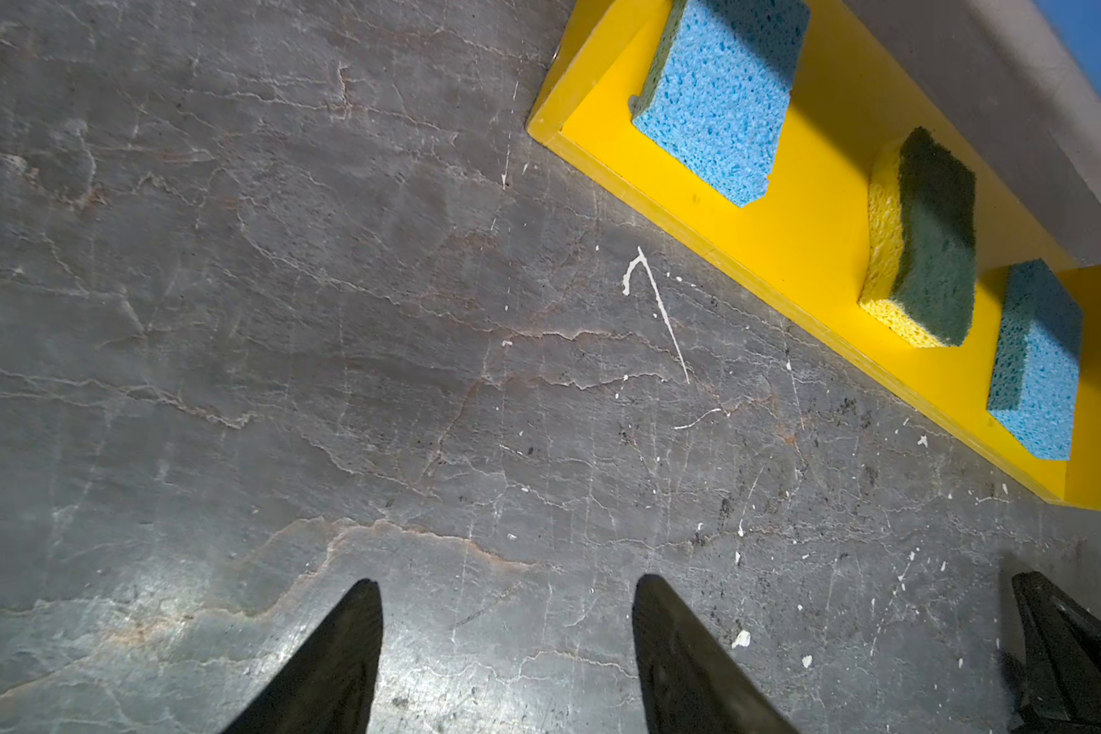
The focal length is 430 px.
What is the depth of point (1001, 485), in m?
0.329
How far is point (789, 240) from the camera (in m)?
0.240
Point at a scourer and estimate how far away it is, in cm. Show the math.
Pixel: (916, 293)
Edge pixels: (869, 232), (975, 242)
Span in pixels = √((975 - 869)² + (242 - 232)²) = 106 px
Real span ≈ 6.5 cm
Distance = focal length × real span / span in pixels = 430 × 6.5 / 106 = 26.4 cm
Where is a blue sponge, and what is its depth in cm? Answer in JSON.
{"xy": [708, 110], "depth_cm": 20.5}
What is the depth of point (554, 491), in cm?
18.9
